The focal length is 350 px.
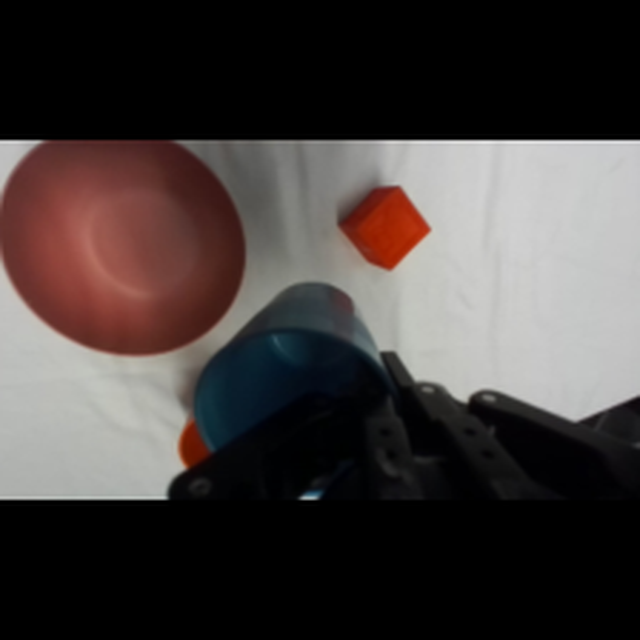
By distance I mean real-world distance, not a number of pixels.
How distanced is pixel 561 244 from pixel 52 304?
556 millimetres

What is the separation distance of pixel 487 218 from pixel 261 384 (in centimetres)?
35.4

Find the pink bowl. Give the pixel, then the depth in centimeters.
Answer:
(121,244), 31.8 centimeters

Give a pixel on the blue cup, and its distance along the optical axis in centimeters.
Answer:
(292,375), 19.8 centimeters

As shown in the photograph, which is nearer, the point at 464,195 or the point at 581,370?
the point at 464,195

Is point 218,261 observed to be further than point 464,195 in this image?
No

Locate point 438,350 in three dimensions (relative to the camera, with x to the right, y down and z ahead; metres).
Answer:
(0.150, 0.033, 0.442)

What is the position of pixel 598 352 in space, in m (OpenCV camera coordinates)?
(0.414, 0.043, 0.515)

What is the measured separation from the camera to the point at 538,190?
0.408m

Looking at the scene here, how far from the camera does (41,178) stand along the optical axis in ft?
0.869

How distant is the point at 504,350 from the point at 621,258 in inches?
8.00

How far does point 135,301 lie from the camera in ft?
1.092

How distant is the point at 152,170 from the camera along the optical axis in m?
0.301

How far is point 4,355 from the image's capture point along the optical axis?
32.4 cm

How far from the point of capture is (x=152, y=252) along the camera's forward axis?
12.83 inches

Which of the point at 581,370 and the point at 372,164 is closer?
the point at 372,164

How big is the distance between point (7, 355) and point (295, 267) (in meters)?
0.286

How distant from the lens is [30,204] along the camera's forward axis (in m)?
0.267

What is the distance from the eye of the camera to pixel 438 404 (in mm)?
107
